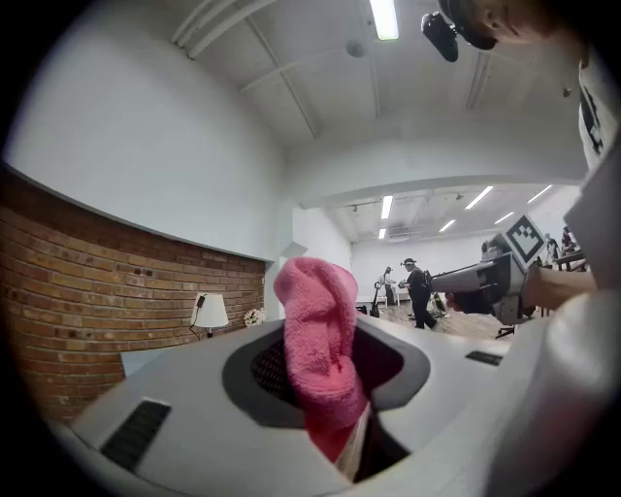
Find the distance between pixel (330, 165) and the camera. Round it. 156 cm
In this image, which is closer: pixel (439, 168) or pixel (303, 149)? pixel (439, 168)
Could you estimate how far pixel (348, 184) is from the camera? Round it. 144 cm
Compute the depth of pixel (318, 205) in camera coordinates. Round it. 173 cm
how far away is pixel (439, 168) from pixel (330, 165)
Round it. 116 cm
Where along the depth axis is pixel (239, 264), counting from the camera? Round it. 119 cm
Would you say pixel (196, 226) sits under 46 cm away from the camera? no
